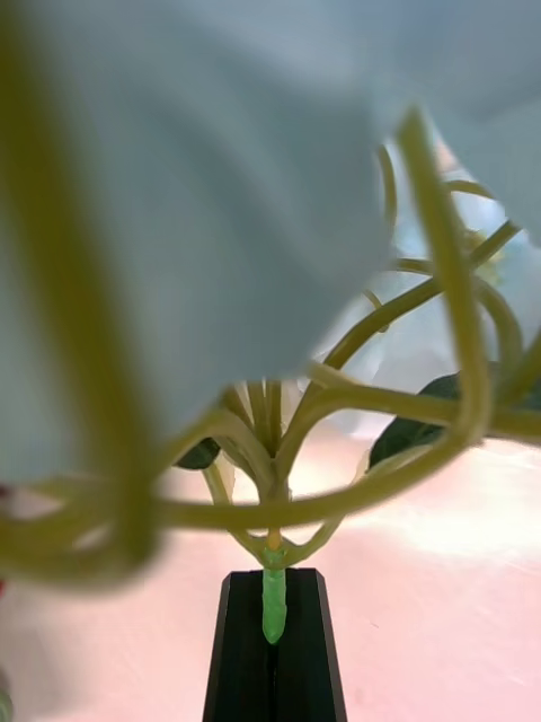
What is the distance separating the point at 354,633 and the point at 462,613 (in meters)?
0.034

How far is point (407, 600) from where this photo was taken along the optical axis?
5.26 inches

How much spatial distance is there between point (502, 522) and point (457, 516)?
0.013 m

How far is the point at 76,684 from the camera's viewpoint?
0.147m

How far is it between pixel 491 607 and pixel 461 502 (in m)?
0.039

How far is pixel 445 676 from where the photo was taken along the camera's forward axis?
141 millimetres

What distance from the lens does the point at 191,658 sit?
0.143m

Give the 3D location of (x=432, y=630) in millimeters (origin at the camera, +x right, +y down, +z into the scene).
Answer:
(52, 83, 136)

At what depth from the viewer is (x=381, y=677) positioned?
0.142 metres

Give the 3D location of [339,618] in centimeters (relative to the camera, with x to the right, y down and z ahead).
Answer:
(2.3, 8.0, 13.7)

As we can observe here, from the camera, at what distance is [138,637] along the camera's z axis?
0.464 ft

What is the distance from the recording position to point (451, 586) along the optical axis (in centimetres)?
13.2

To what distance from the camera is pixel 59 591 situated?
0.452 ft

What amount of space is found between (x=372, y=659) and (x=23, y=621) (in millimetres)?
113

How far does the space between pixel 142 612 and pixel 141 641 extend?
0.039 feet

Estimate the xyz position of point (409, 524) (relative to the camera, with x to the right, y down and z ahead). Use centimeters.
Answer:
(4.2, 4.6, 12.7)

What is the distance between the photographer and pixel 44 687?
14.8 cm
